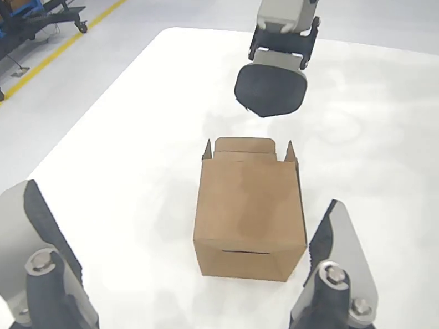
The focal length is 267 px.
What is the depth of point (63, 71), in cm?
185.6
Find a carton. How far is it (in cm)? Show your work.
Location: (249, 214)
Edge pixels: (196, 203), (302, 212)
Size in pixels = sqrt((302 - 196)^2 + (212 - 203)^2) = 106 px
Physical size ≈ 8.2 cm
Depth = focal length * physical size / size in pixels = 267 * 8.2 / 106 = 20.7 cm
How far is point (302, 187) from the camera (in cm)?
31.1
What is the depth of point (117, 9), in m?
2.451
